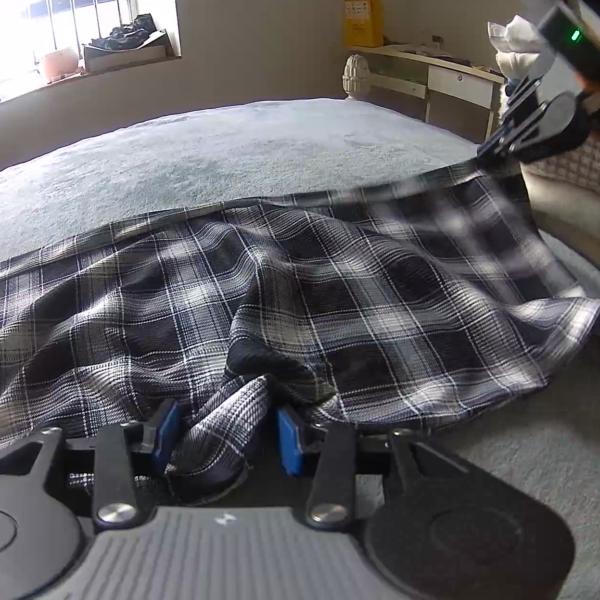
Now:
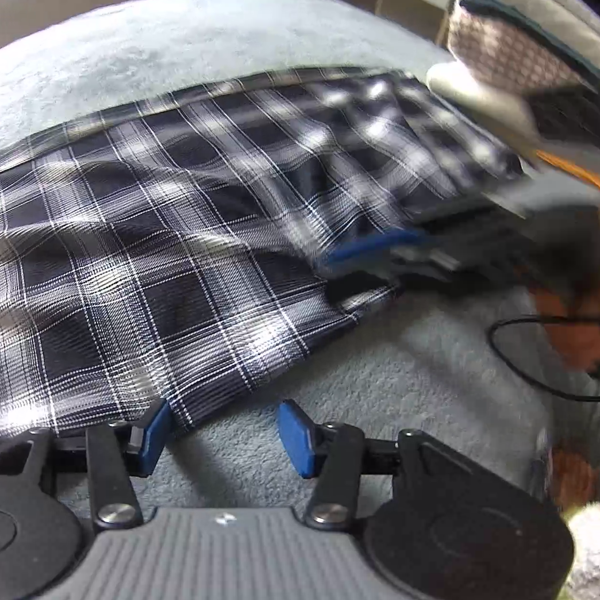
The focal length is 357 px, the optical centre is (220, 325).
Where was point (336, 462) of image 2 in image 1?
on the gripper
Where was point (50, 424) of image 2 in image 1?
hidden
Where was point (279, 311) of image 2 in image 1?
hidden
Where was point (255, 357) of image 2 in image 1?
hidden
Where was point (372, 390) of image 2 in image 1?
hidden
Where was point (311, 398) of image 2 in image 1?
hidden
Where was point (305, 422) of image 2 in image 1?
on the gripper
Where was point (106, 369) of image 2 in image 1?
hidden
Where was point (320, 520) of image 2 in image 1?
on the gripper
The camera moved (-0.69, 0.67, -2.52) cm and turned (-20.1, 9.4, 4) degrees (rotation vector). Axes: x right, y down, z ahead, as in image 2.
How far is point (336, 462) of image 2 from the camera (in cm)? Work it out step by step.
Same point in image 1: it moves with the camera, so can't triangulate
Depth by eye ≈ 7.6 cm
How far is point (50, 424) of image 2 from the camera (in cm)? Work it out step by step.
Same point in image 1: hidden, so can't triangulate
Depth by eye ≈ 14.0 cm
